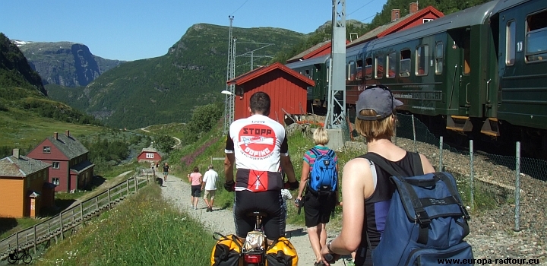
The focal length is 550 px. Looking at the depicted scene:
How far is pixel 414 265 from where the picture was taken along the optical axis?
2.61 m

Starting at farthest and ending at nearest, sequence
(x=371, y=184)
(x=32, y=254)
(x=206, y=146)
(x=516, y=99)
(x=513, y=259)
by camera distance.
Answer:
1. (x=206, y=146)
2. (x=32, y=254)
3. (x=516, y=99)
4. (x=513, y=259)
5. (x=371, y=184)

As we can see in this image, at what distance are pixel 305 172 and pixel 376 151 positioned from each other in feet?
13.2

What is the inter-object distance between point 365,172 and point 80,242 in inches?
764

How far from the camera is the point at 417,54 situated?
1619cm

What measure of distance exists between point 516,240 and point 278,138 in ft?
13.3

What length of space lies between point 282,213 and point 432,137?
11.3 metres

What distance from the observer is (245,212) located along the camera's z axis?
4840mm

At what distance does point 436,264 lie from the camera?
103 inches

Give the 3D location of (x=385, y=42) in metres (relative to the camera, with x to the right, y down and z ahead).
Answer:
(3.89, -3.12, 19.19)

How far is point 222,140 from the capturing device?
122 feet

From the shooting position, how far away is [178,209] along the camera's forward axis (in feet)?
37.7

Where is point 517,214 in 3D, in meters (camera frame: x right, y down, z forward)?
(3.31, 1.11, 7.48)

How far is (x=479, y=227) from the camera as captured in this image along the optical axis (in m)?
7.98

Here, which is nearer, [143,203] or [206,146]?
[143,203]

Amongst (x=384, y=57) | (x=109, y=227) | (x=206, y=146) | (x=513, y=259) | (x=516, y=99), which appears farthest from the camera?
(x=206, y=146)

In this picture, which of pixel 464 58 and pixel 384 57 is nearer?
pixel 464 58

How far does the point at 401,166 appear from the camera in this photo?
9.94 feet

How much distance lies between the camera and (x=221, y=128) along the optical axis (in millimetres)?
51062

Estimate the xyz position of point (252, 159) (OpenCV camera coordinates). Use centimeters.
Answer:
(-18, 23, 482)

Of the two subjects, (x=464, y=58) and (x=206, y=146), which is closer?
(x=464, y=58)

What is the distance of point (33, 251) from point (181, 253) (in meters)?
28.2

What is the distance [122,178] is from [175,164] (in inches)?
1244
